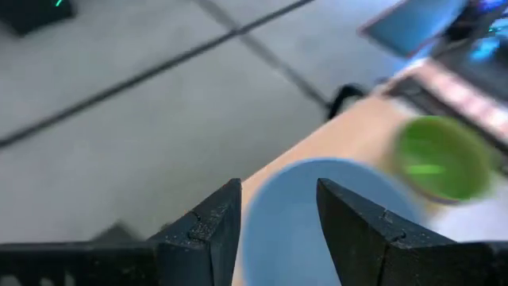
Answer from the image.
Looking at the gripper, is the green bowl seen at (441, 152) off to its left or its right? I'd say right.
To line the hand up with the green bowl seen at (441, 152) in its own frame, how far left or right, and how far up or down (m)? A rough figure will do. Move 0.25 m to the right and 0.08 m down.
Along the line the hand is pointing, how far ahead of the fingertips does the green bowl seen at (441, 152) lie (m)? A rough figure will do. Around 0.24 m to go.
